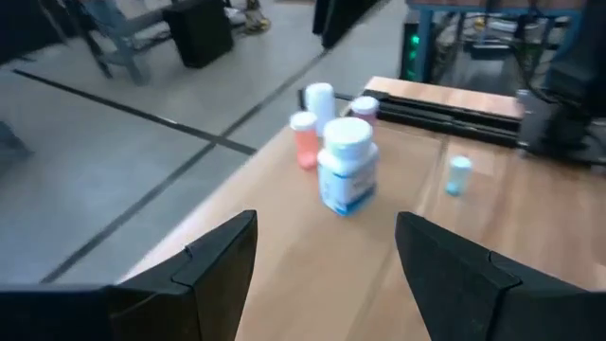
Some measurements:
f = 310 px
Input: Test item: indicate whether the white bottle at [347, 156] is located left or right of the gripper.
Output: right
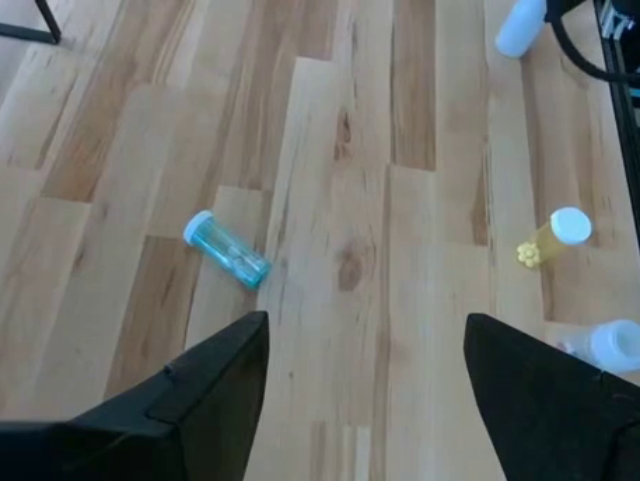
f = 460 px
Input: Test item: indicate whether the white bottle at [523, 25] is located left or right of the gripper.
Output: right
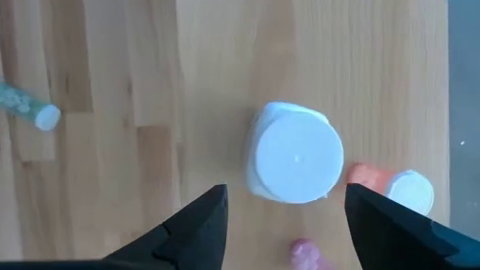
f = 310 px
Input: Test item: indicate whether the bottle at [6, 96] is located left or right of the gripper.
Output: left
